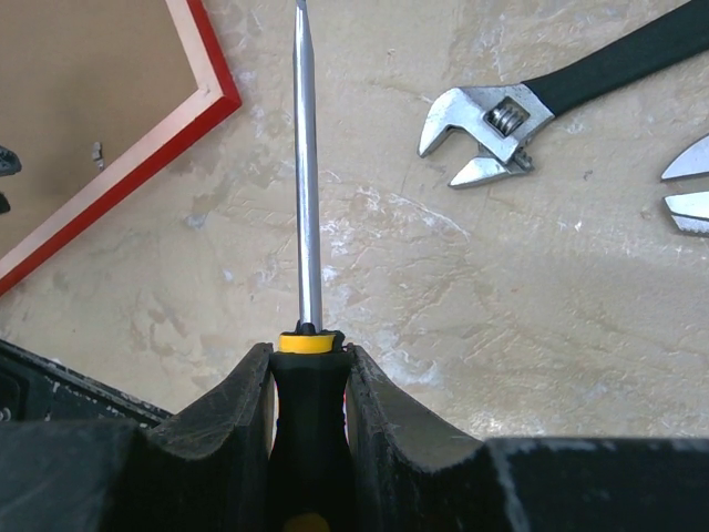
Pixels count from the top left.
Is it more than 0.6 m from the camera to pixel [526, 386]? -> No
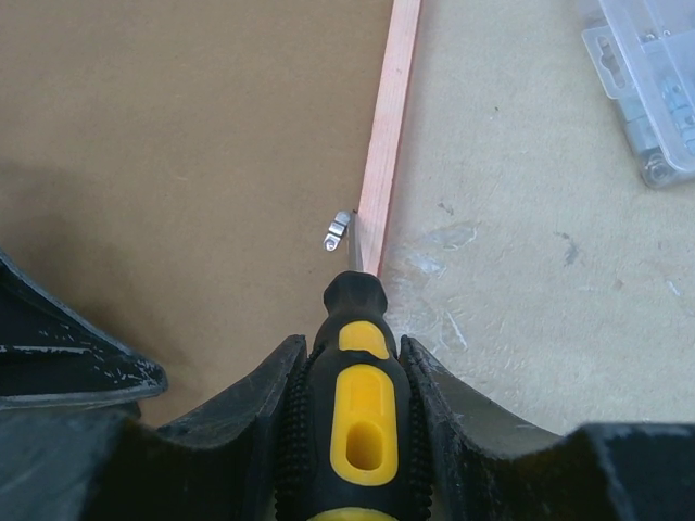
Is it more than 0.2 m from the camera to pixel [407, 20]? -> Yes
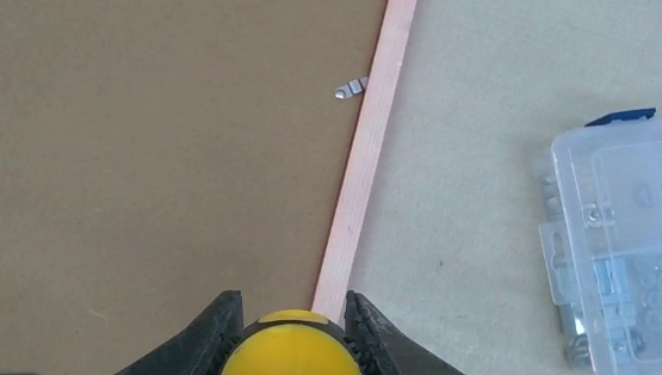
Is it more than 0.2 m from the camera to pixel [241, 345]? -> No
